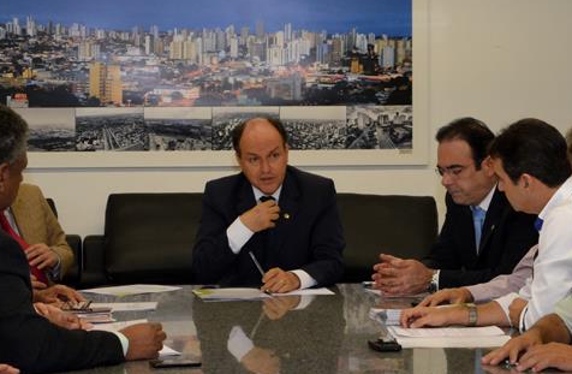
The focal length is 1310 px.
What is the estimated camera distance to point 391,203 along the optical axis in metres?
7.63

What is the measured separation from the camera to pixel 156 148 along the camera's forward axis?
25.5ft

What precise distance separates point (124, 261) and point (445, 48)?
231cm

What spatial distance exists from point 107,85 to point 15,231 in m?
2.69

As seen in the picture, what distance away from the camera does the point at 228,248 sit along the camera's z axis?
5.35 meters

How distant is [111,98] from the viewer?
7.75m

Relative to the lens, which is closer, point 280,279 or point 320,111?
point 280,279

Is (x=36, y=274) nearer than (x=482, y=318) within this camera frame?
No

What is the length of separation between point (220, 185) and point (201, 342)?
78.4 inches

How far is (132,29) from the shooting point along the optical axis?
776 cm

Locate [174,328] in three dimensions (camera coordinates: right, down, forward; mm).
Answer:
(-331, 423, 3873)

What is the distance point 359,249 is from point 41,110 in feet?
6.75

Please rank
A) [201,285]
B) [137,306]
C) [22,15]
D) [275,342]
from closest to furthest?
[275,342] < [137,306] < [201,285] < [22,15]

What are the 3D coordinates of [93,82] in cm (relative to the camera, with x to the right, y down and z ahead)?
(-114, -62, 774)

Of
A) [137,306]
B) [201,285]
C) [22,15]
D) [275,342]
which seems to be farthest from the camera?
[22,15]

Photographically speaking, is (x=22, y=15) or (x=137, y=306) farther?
(x=22, y=15)

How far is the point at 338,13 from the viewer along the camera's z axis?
308 inches

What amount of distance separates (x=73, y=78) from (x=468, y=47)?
2356 millimetres

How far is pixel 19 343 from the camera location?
3020mm

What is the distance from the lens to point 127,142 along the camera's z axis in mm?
7759

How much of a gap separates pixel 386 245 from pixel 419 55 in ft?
3.98

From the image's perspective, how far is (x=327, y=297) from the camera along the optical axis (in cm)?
472

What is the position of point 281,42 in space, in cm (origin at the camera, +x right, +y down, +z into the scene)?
(-3, -86, 784)
